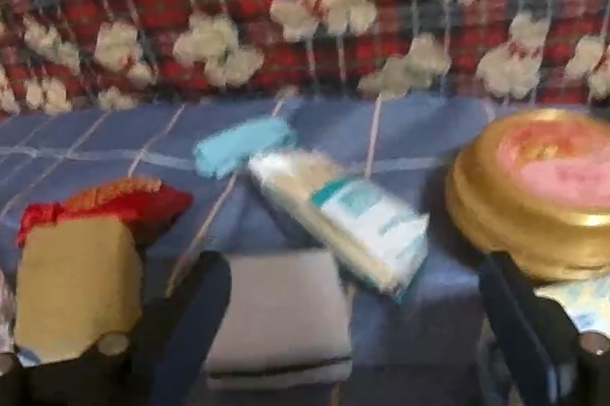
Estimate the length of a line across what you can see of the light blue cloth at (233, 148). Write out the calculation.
Real size ≈ 7.4 cm
Opposite edges: (195, 165), (289, 125)
Size in pixels = sqrt((289 - 195)^2 + (165 - 125)^2) = 102 px
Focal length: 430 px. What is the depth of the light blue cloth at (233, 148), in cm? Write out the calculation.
Depth = focal length * real size / size in pixels = 430 * 7.4 / 102 = 31.2 cm
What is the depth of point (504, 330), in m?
0.09
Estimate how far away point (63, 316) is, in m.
0.14
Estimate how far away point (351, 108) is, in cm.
34.9
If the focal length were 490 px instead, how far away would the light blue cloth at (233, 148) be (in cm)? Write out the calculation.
Depth = focal length * real size / size in pixels = 490 * 7.4 / 102 = 35.5 cm
